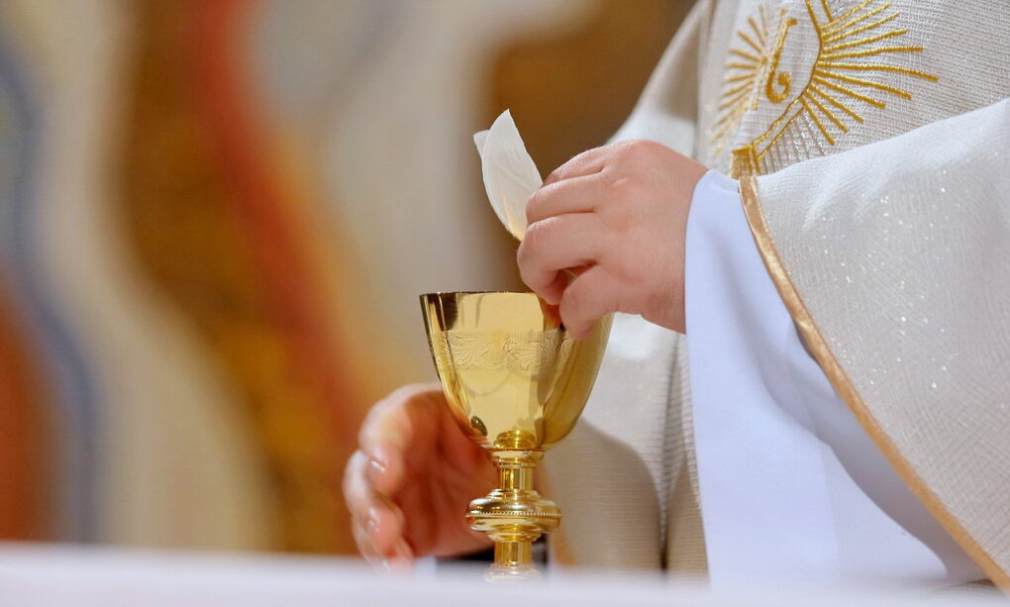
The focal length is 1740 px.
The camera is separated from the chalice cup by 38.4 inches.
